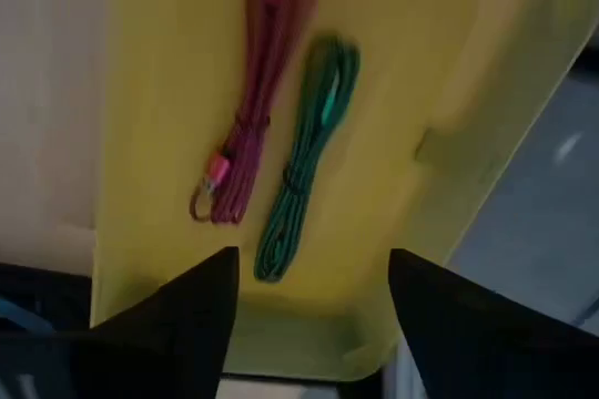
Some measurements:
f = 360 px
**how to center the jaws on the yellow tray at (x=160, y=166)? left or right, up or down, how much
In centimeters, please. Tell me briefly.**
Just 8.8 cm left and 0.1 cm up.

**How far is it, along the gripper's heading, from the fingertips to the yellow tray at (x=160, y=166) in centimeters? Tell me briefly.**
11.8 cm more.

